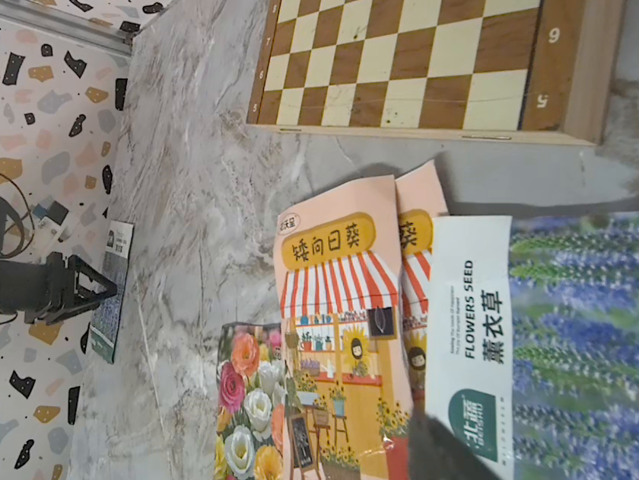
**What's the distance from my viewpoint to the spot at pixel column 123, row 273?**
25.8 inches

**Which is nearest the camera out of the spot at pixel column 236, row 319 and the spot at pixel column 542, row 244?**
The spot at pixel column 542, row 244

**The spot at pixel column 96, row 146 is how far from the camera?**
32.2 inches

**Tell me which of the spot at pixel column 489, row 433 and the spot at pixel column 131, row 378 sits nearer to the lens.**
The spot at pixel column 489, row 433

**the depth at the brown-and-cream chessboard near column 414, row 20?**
11.2 inches

